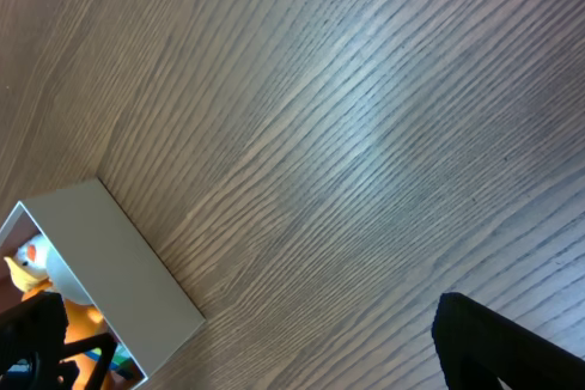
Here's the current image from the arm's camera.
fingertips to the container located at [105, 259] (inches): 11.7
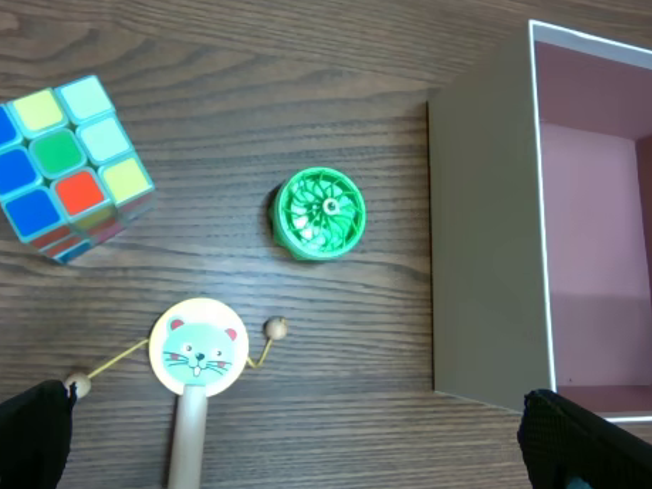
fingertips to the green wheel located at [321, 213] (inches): 6.5
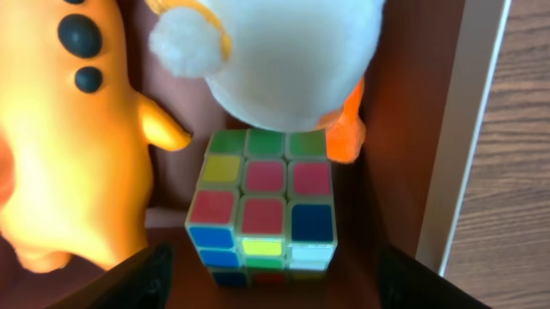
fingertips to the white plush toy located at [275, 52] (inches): 2.6
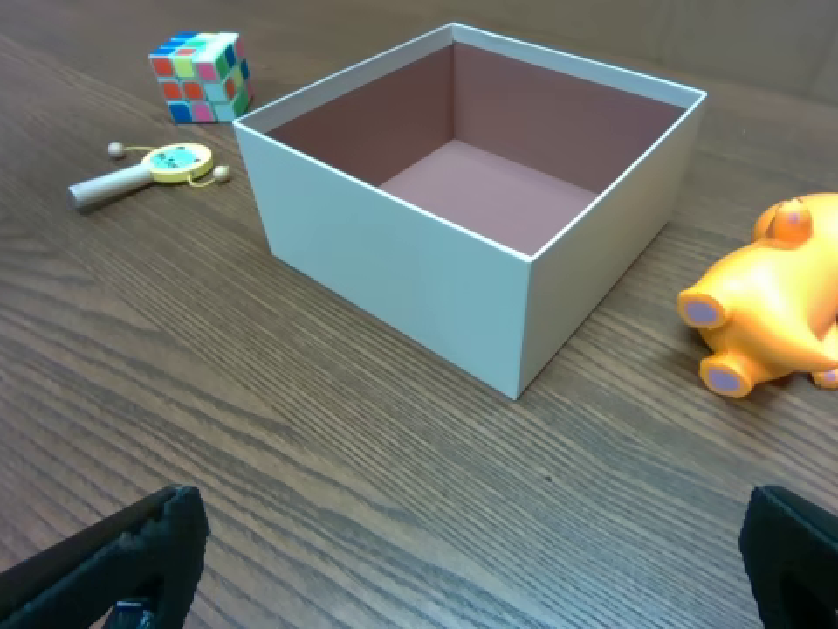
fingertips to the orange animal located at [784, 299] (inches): 8.6
